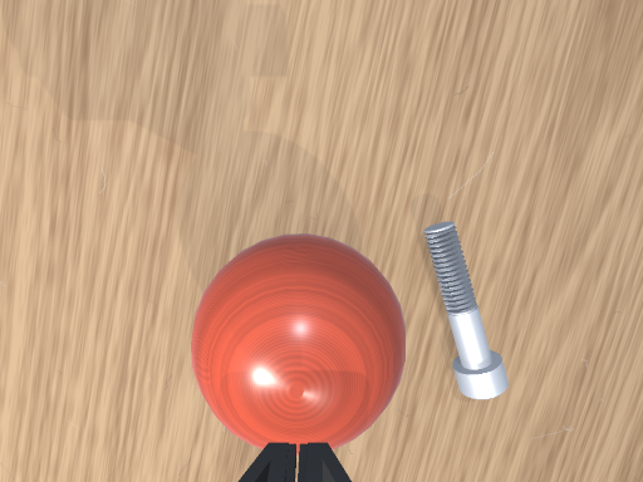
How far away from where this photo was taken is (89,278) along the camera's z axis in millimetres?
160

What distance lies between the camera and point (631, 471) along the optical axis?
7.02 inches

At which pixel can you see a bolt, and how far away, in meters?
(465,318), 0.150 meters

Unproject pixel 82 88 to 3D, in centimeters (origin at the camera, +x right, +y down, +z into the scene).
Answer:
(-8.8, -5.6, 14.9)

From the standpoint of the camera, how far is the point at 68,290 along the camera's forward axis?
0.526 ft

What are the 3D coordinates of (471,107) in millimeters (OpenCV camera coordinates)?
(57, -50, 154)

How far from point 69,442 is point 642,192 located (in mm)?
253

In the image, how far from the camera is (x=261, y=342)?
99mm

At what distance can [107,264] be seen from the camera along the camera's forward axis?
159 mm

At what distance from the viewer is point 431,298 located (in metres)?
0.164

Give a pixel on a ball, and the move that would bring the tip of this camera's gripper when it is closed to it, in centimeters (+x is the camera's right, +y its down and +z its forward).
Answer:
[298, 343], offset (-0.1, -1.8, 1.5)

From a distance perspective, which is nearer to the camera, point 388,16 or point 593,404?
point 388,16

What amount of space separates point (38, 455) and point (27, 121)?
0.136 m

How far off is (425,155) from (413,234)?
0.101ft

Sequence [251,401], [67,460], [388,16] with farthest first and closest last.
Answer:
1. [67,460]
2. [388,16]
3. [251,401]

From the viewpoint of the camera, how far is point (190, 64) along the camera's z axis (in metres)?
0.149

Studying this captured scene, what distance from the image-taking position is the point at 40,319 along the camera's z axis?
0.531 feet

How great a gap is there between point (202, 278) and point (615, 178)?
0.166 metres

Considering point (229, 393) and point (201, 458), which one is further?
point (201, 458)
